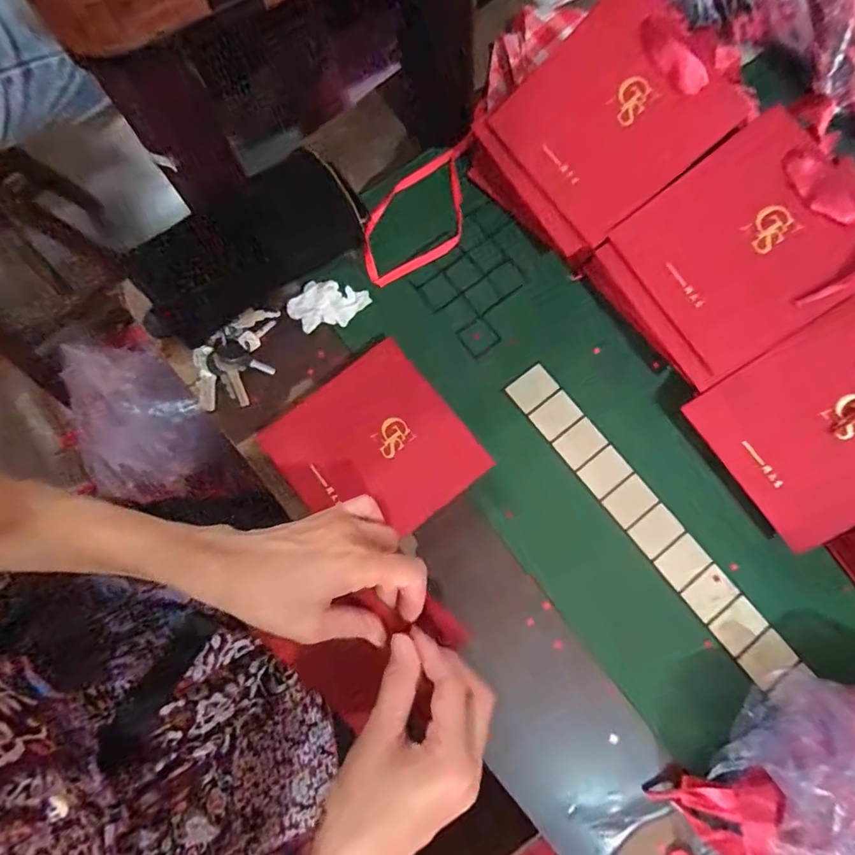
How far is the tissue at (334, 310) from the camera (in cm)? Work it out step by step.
Endpoints: (286, 303), (371, 303)
True size ≈ 7.5 cm
Apparent size = 371 − 286 = 85 px
Focal length ≈ 510 px
Distance from the camera = focal length × true size ÷ apparent size = 510 × 7.5 ÷ 85 = 45.0 cm
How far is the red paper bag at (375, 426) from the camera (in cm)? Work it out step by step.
Endpoints: (305, 505), (441, 397)
True size ≈ 14.4 cm
Apparent size = √((441 − 305)² + (505 − 397)²) = 174 px
Distance from the camera = focal length × true size ÷ apparent size = 510 × 14.4 ÷ 174 = 42.2 cm
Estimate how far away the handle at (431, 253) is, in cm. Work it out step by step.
Endpoints: (467, 140), (374, 285)
True size ≈ 16.1 cm
Apparent size = √((467 − 374)² + (285 − 140)²) = 172 px
Distance from the camera = focal length × true size ÷ apparent size = 510 × 16.1 ÷ 172 = 47.7 cm
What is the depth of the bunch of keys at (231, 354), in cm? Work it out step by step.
Endpoints: (248, 309), (248, 406)
True size ≈ 8.6 cm
Apparent size = 406 − 309 = 97 px
Distance from the camera = focal length × true size ÷ apparent size = 510 × 8.6 ÷ 97 = 45.2 cm
